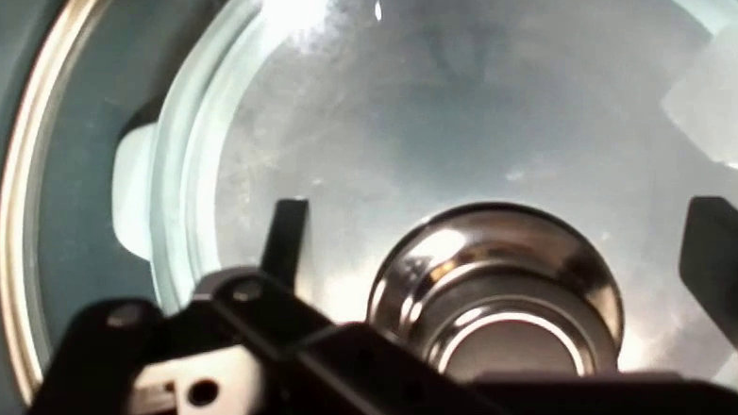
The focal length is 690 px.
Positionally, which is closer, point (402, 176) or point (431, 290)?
point (431, 290)

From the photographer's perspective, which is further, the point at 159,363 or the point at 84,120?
the point at 84,120

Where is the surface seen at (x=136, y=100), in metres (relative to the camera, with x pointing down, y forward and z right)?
(-0.033, 0.209, -0.071)

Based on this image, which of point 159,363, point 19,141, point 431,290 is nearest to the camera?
point 159,363

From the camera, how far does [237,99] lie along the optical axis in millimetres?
222

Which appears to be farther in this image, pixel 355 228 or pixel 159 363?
pixel 355 228

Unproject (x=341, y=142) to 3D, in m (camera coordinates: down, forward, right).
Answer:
(-0.021, 0.226, -0.009)

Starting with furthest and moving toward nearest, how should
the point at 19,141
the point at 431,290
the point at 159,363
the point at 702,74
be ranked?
the point at 702,74 > the point at 19,141 > the point at 431,290 > the point at 159,363

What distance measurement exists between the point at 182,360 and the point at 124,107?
119 millimetres

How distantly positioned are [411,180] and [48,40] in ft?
0.377

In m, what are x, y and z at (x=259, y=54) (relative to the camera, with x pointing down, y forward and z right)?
(-0.049, 0.218, -0.035)

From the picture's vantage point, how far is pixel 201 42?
0.688ft

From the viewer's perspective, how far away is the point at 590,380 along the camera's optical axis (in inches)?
3.92

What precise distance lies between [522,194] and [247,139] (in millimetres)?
92

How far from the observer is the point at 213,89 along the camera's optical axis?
219 mm

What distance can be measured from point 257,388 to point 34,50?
11.3 centimetres

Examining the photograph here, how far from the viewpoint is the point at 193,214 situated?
0.230 meters

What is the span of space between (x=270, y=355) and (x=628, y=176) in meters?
0.158

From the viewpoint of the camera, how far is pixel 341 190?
230 mm

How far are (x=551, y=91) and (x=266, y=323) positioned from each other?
0.467 feet

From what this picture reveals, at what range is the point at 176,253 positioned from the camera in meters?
0.231

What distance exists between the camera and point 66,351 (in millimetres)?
102

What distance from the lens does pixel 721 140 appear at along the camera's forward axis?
0.215 metres
